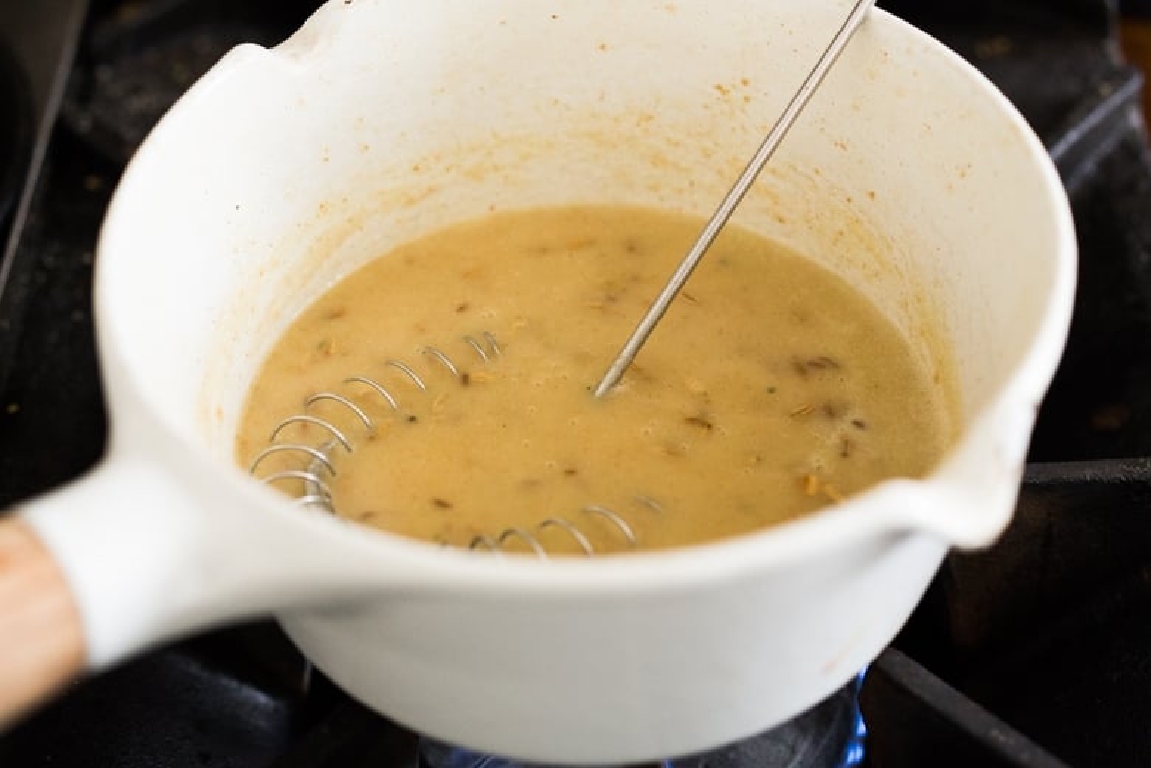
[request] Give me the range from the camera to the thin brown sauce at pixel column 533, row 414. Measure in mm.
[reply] 382 mm
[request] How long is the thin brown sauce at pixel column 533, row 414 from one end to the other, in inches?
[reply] 5.3 in
